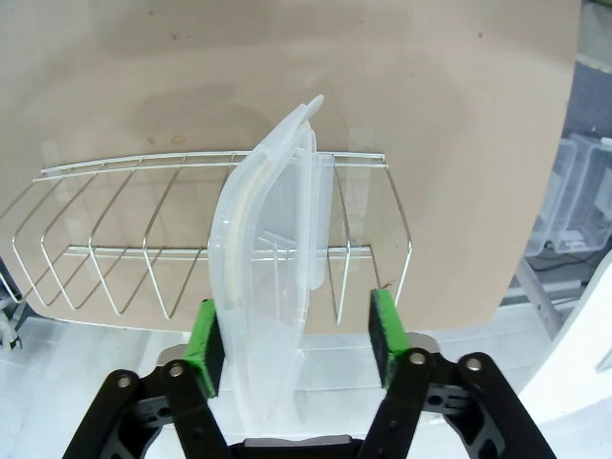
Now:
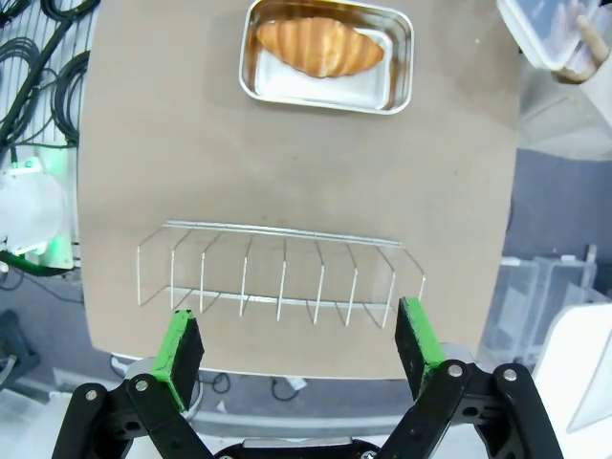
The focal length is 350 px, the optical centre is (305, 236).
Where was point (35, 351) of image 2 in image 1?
hidden
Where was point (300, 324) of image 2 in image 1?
hidden
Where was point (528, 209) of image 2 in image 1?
hidden
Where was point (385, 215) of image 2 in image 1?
[352, 111]
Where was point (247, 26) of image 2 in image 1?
out of view
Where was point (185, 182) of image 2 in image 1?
[43, 115]
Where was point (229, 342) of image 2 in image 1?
[159, 303]
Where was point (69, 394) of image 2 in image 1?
hidden
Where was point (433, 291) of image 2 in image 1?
[441, 226]
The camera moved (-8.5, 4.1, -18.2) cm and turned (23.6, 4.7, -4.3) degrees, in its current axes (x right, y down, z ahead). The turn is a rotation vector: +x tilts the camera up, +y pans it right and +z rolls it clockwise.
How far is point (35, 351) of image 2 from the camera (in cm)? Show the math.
Same point in image 1: hidden, so can't triangulate
Estimated depth ~ 139.0 cm
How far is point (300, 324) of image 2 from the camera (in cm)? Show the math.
Same point in image 1: hidden, so can't triangulate
Estimated depth ~ 45.6 cm
